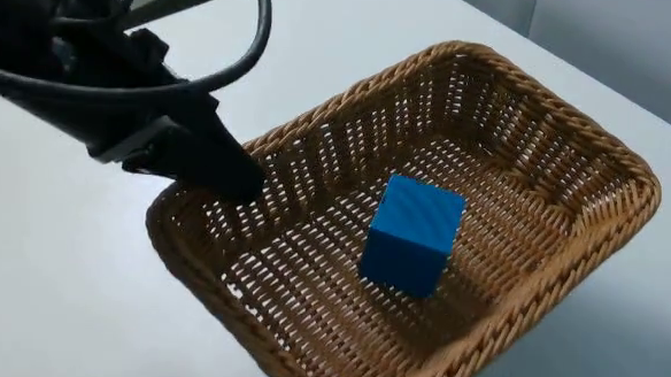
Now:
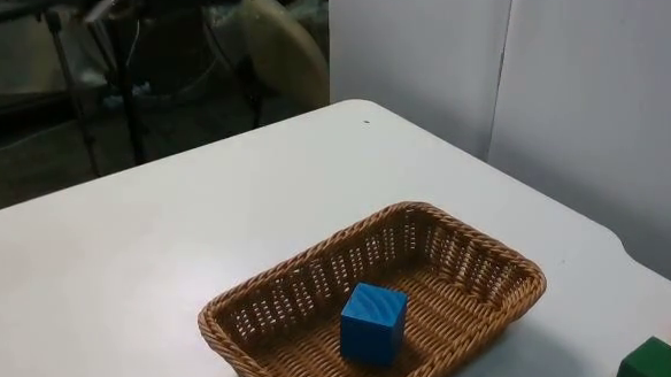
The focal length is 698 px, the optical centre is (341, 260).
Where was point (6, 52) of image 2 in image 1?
out of view
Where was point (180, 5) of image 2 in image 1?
moved
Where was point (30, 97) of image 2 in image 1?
out of view
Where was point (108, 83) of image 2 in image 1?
out of view
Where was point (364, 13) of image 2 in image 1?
out of view
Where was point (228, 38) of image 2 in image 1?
out of view
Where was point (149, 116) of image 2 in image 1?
out of view
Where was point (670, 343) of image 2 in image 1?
out of view
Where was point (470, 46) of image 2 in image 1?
out of view
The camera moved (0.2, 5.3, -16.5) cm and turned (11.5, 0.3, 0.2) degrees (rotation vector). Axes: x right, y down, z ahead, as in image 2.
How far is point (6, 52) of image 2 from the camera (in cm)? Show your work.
Match in image 1: out of view, so can't triangulate
Depth by eye ≈ 245.1 cm
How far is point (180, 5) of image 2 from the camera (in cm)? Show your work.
Match in image 1: it moved, so can't triangulate
Depth by eye ≈ 41.5 cm
